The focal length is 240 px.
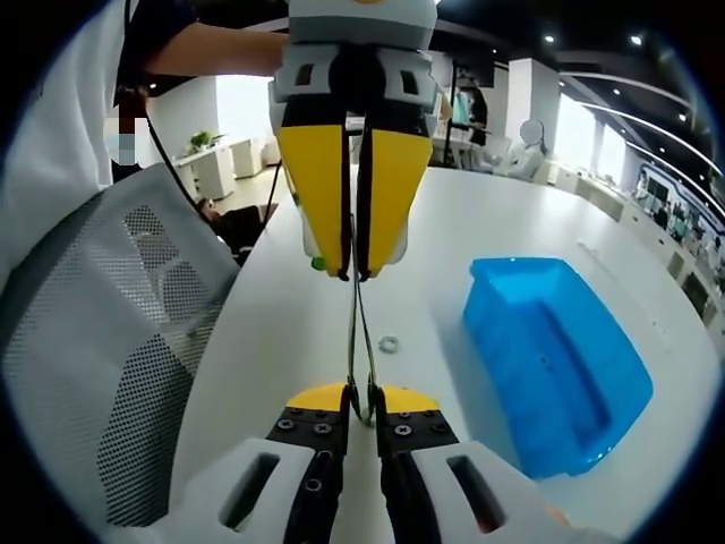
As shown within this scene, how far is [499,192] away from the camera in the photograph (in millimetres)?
520

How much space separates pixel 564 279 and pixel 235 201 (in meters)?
3.164

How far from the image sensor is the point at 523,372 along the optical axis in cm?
11.0

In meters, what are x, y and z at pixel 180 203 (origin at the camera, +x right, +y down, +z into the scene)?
(-0.190, -0.076, 0.184)

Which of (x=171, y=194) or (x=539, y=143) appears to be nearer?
(x=171, y=194)

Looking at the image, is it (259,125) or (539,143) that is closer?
(539,143)

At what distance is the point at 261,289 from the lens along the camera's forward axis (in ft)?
0.729

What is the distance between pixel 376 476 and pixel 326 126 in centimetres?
16.7

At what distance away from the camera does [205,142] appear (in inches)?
97.47

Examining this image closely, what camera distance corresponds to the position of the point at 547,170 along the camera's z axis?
2.822m

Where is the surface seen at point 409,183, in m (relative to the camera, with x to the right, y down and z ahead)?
(0.015, -0.031, 0.074)

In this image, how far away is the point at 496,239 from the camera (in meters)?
0.312

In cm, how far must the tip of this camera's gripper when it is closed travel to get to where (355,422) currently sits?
2.9

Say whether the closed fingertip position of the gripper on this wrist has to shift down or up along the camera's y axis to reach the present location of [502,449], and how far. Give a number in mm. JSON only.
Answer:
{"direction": "down", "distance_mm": 47}

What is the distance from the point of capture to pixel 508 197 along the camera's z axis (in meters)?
0.492

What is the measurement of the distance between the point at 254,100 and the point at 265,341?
466.3cm

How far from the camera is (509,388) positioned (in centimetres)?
12.3

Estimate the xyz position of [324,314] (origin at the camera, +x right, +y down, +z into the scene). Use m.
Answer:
(-0.034, 0.031, 0.198)

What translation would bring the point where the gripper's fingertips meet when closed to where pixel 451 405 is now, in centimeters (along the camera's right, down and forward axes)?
(5.2, 2.2, 0.8)

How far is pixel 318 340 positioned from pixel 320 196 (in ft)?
0.431

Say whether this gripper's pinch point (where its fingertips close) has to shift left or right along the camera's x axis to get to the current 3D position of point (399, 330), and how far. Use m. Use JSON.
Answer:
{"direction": "right", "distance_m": 0.023}

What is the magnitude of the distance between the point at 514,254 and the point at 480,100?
6.399ft

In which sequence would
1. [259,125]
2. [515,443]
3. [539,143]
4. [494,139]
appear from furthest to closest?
[259,125]
[494,139]
[539,143]
[515,443]

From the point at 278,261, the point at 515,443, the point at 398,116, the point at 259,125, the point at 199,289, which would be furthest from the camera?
the point at 259,125

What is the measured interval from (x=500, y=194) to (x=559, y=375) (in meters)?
0.505

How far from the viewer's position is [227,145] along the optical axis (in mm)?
2605

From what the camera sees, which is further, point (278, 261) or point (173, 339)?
point (278, 261)
